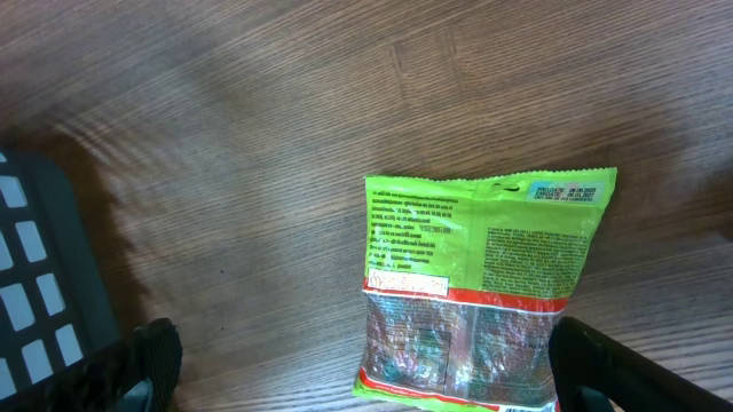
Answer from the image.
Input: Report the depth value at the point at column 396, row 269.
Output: around 0.230 metres
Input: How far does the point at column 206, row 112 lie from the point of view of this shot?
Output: around 0.263 metres
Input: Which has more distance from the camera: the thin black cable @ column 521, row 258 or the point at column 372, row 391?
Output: not in this picture
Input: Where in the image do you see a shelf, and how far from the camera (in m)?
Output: shelf not visible
